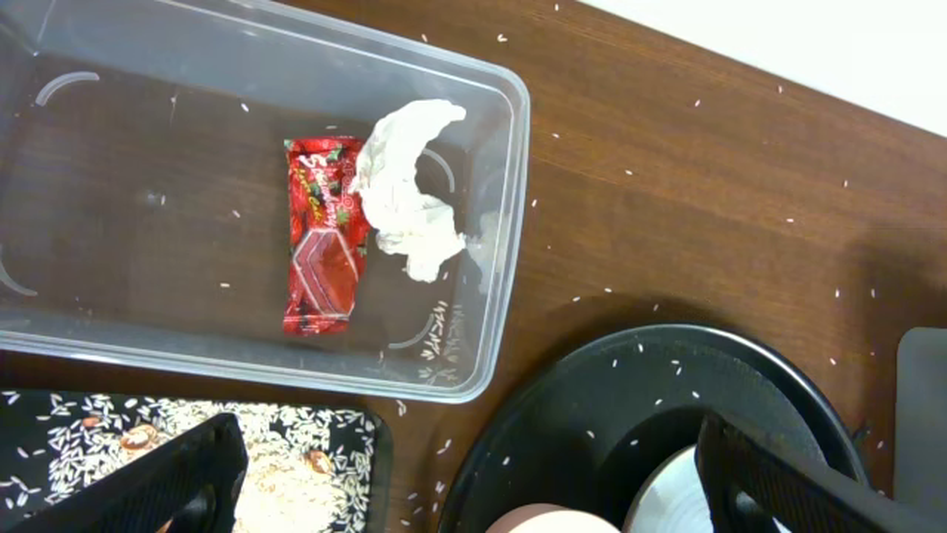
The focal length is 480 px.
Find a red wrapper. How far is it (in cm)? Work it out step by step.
Position in the image: (330, 227)
Edge pixels: (325, 332), (328, 138)
Apparent size = sqrt((328 - 325)^2 + (332 - 138)^2) = 194 px
True size ≈ 13.2 cm
Depth = focal length * true size / apparent size = 480 * 13.2 / 194 = 32.7 cm
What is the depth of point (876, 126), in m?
0.462
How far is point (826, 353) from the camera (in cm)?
41.7
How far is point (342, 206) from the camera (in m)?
0.327
